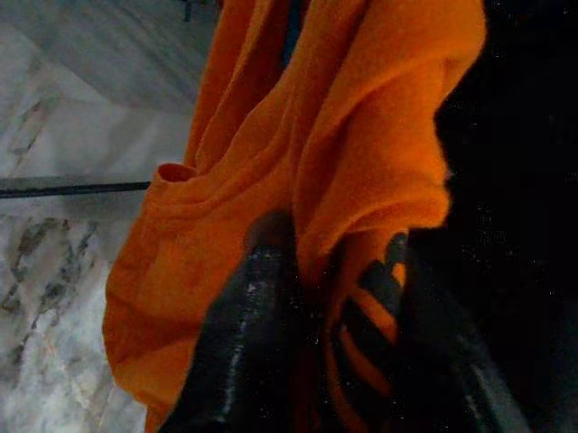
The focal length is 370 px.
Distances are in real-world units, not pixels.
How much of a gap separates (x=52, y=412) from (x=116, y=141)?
21.40 inches

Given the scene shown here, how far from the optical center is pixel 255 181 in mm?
105

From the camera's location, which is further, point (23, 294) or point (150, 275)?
point (23, 294)

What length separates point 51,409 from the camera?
586 mm

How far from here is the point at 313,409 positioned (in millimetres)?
62

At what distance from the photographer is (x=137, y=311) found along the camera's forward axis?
0.14m

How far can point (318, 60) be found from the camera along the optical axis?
0.07 meters

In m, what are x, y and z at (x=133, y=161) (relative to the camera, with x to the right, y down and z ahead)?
(-0.351, -0.113, 0.826)

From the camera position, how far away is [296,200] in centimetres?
7.0

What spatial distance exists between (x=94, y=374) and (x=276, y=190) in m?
0.69

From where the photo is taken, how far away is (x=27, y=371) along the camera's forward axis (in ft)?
1.96

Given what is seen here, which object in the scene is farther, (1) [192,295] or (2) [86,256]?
(2) [86,256]

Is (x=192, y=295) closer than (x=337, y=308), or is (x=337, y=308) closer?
(x=337, y=308)

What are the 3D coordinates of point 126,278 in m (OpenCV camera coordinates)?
(-0.066, 0.027, 0.148)

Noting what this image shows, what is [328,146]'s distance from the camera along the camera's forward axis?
0.210ft

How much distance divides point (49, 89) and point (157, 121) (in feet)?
0.79
